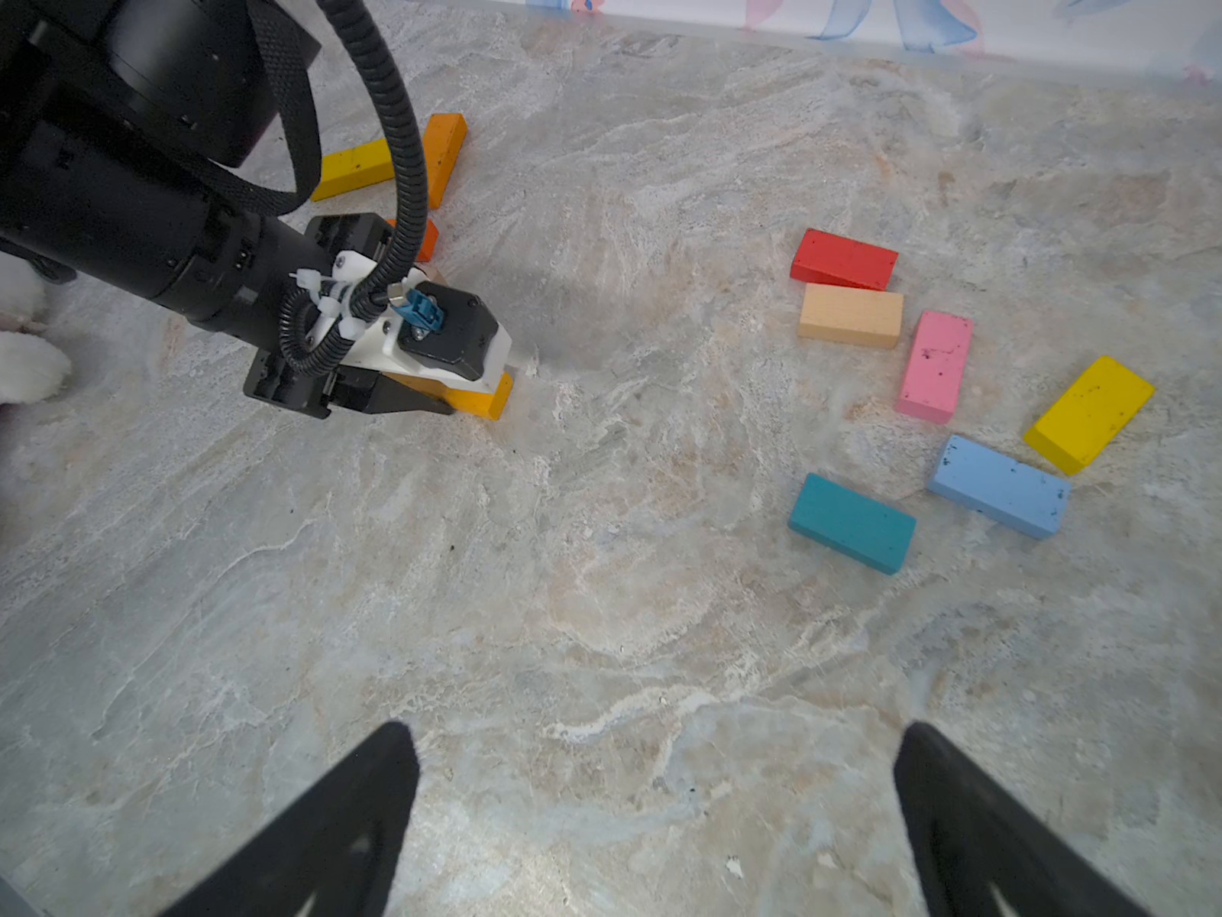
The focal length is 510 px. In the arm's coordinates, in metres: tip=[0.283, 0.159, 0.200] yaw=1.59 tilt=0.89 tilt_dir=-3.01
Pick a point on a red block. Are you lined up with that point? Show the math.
Red block: pixel (843, 261)
Where the gripper would land if lowered vertically: (712, 720)
Offset right in the picture ≈ 0.095 m
Offset up in the picture ≈ 0.254 m
Picture right, in the arm's axes = (cos(yaw), sin(yaw)) = (cos(1.59), sin(1.59)) = (-0.019, 1.000)
Picture up, in the arm's axes = (-sin(yaw), cos(yaw)) = (-1.000, -0.019)
Move = offset right × picture right + offset up × picture up = 0.095 × (-0.019, 1.000) + 0.254 × (-1.000, -0.019) = (-0.256, 0.090) m
Target = tip + move = (0.283, 0.159) + (-0.256, 0.090) = (0.027, 0.249) m
Distance to move = √((-0.256)² + 0.090²) = 0.271 m
Lined up (within 0.02 m)? 0.271 ≥ 0.02, so no
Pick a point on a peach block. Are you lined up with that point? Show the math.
Peach block: pixel (851, 315)
Where the gripper would land if lowered vertically: (712, 720)
Offset right in the picture ≈ 0.095 m
Offset up in the picture ≈ 0.214 m
Picture right, in the arm's axes = (cos(yaw), sin(yaw)) = (cos(1.59), sin(1.59)) = (-0.019, 1.000)
Picture up, in the arm's axes = (-sin(yaw), cos(yaw)) = (-1.000, -0.019)
Move = offset right × picture right + offset up × picture up = 0.095 × (-0.019, 1.000) + 0.214 × (-1.000, -0.019) = (-0.216, 0.091) m
Target = tip + move = (0.283, 0.159) + (-0.216, 0.091) = (0.067, 0.250) m
Distance to move = √((-0.216)² + 0.091²) = 0.234 m
Lined up (within 0.02 m)? 0.234 ≥ 0.02, so no
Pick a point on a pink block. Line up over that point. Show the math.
Pink block: pixel (935, 364)
Where the gripper would land if lowered vertically: (712, 720)
Offset right in the picture ≈ 0.137 m
Offset up in the picture ≈ 0.178 m
Picture right, in the arm's axes = (cos(yaw), sin(yaw)) = (cos(1.59), sin(1.59)) = (-0.019, 1.000)
Picture up, in the arm's axes = (-sin(yaw), cos(yaw)) = (-1.000, -0.019)
Move = offset right × picture right + offset up × picture up = 0.137 × (-0.019, 1.000) + 0.178 × (-1.000, -0.019) = (-0.181, 0.134) m
Target = tip + move = (0.283, 0.159) + (-0.181, 0.134) = (0.102, 0.293) m
Distance to move = √((-0.181)² + 0.134²) = 0.225 m
Lined up before moving (within 0.02 m)? 0.225 ≥ 0.02, so no
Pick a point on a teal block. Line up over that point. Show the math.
Teal block: pixel (851, 521)
Where the gripper would land if lowered vertically: (712, 720)
Offset right in the picture ≈ 0.079 m
Offset up in the picture ≈ 0.092 m
Picture right, in the arm's axes = (cos(yaw), sin(yaw)) = (cos(1.59), sin(1.59)) = (-0.019, 1.000)
Picture up, in the arm's axes = (-sin(yaw), cos(yaw)) = (-1.000, -0.019)
Move = offset right × picture right + offset up × picture up = 0.079 × (-0.019, 1.000) + 0.092 × (-1.000, -0.019) = (-0.094, 0.077) m
Target = tip + move = (0.283, 0.159) + (-0.094, 0.077) = (0.189, 0.236) m
Distance to move = √((-0.094)² + 0.077²) = 0.122 m
Lined up before moving (within 0.02 m)? 0.122 ≥ 0.02, so no
